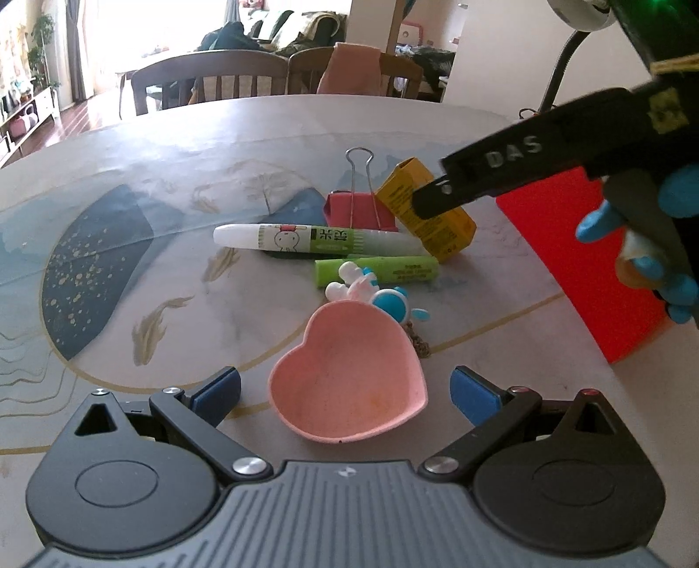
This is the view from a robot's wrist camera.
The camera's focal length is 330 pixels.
The depth at the surface at (91, 141) is 12.5 inches.
The surface at (252, 92) sits 29.9 inches from the camera.
The surface at (331, 77) lies at roughly 32.4 inches from the camera.
In this image, the depth of the surface at (375, 426) is roughly 5.5 inches.
